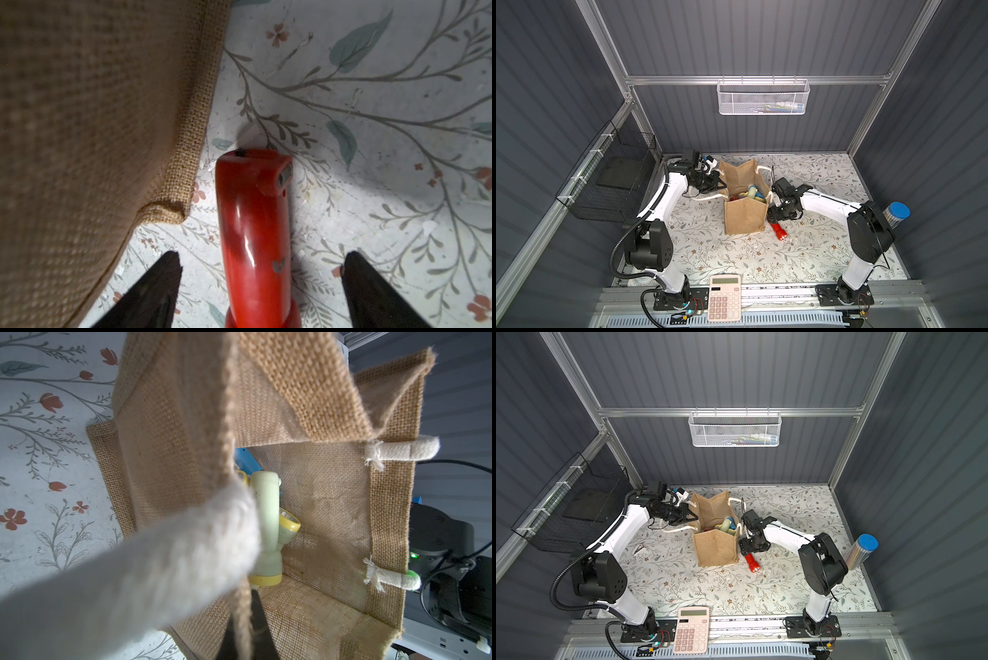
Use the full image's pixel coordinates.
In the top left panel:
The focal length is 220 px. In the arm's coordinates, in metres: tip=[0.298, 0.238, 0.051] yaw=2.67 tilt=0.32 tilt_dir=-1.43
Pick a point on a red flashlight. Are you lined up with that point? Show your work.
Red flashlight: pixel (253, 234)
Going straight down, the gripper lands at: (267, 253)
Gap right in the picture ≈ -0.007 m
Gap up in the picture ≈ 0.009 m
Picture right, in the arm's axes = (cos(yaw), sin(yaw)) = (cos(2.67), sin(2.67)) = (-0.891, 0.454)
Picture up, in the arm's axes = (-sin(yaw), cos(yaw)) = (-0.454, -0.891)
Move = gap right * picture right + gap up * picture up = -0.007 * (-0.891, 0.454) + 0.009 * (-0.454, -0.891) = (0.002, -0.011) m
Target = tip + move = (0.298, 0.238) + (0.002, -0.011) = (0.300, 0.227) m
Distance to move = sqrt(0.002^2 + (-0.011)^2) = 0.011 m
Lined up (within 0.02 m)? 0.011 < 0.02, so yes
